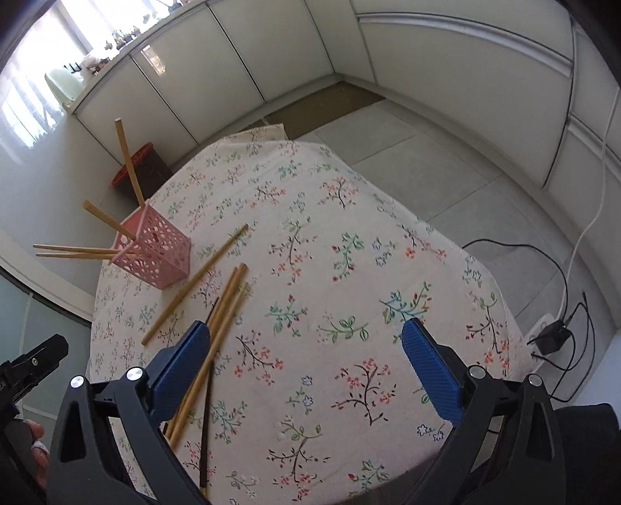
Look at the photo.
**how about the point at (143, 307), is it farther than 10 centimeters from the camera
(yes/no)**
Yes.

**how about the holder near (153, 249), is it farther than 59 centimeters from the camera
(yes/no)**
No.

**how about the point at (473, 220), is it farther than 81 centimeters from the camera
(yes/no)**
No.

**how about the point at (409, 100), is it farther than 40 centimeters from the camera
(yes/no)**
Yes.

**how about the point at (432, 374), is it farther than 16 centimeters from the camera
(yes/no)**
No.

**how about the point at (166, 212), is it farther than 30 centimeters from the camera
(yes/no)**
Yes.

